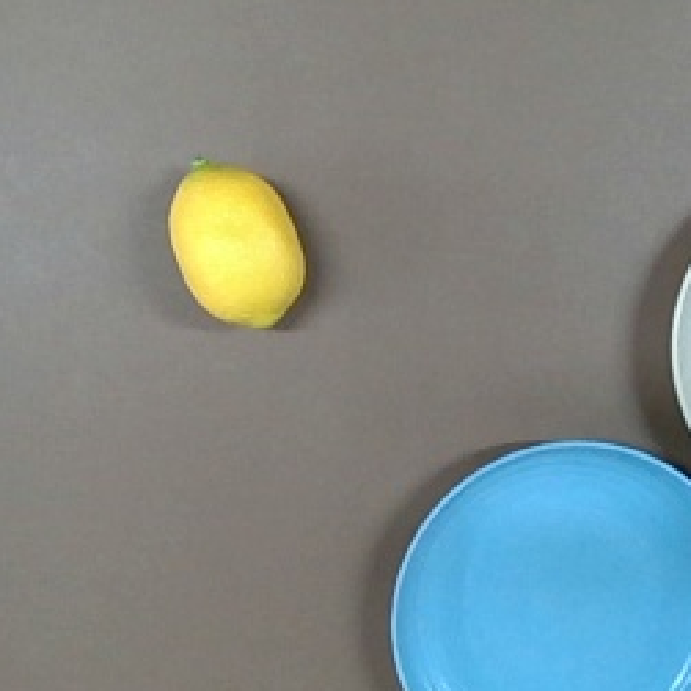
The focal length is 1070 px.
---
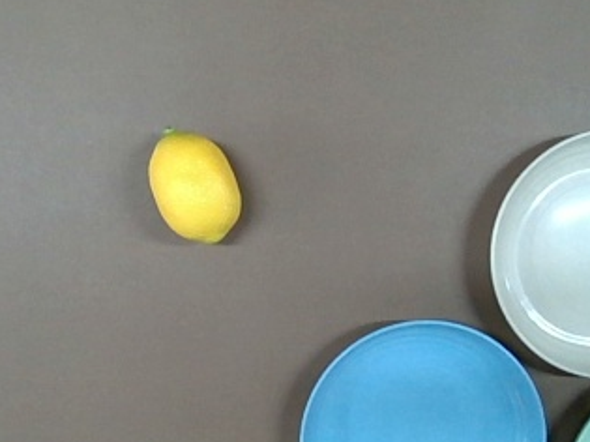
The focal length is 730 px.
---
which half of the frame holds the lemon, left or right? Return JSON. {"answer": "left"}
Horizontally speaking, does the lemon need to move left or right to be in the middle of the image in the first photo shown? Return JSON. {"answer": "right"}
